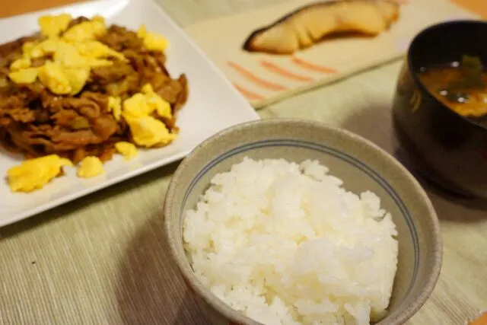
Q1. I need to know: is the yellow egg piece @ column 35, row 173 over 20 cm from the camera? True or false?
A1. True

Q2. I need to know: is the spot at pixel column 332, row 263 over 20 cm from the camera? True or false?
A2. True

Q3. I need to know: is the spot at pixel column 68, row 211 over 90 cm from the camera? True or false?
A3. False

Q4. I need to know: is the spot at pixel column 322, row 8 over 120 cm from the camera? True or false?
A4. False

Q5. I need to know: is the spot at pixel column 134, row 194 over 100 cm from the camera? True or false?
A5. False

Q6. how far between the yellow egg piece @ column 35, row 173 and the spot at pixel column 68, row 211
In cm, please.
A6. I get 2.9 cm.

